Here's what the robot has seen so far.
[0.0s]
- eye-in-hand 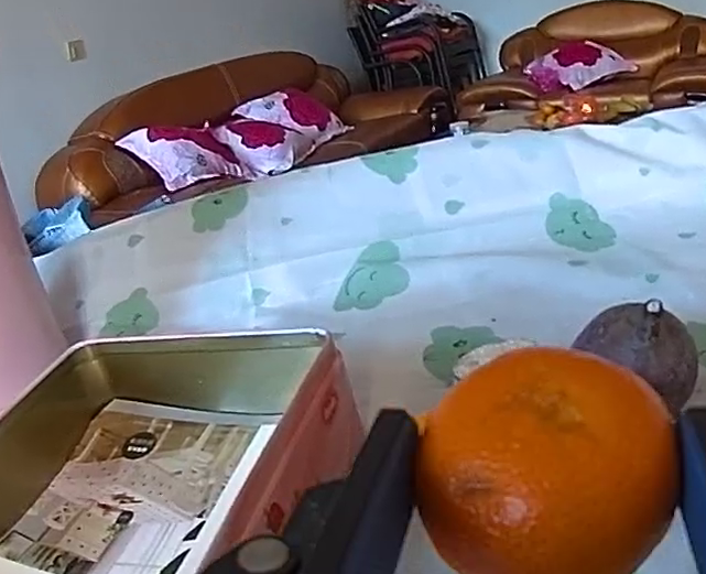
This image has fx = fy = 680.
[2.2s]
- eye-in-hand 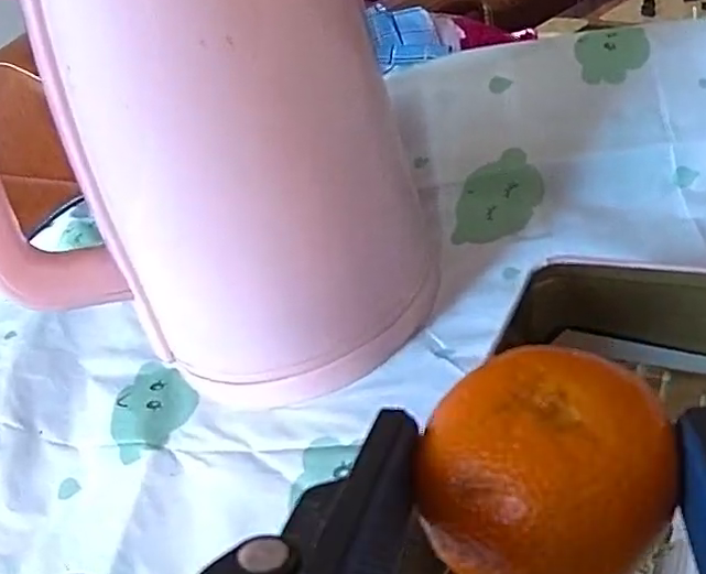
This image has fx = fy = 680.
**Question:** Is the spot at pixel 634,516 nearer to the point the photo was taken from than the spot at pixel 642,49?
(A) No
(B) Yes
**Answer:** (B)

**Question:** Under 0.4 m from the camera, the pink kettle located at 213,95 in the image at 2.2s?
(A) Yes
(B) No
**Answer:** (A)

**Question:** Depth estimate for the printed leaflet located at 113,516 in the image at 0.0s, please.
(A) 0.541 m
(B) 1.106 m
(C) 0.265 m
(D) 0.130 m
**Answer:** (C)

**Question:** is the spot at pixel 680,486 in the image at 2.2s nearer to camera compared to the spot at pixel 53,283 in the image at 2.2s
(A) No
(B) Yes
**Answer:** (B)

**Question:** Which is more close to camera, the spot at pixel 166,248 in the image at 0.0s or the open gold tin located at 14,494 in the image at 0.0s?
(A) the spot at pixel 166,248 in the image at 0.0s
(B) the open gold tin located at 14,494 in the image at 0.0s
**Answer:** (B)

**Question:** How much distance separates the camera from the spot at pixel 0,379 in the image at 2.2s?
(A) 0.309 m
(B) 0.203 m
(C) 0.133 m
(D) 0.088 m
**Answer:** (A)

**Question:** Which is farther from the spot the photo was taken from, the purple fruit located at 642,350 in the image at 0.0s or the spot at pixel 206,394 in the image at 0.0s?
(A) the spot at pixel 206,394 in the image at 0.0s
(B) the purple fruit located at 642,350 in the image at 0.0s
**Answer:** (A)

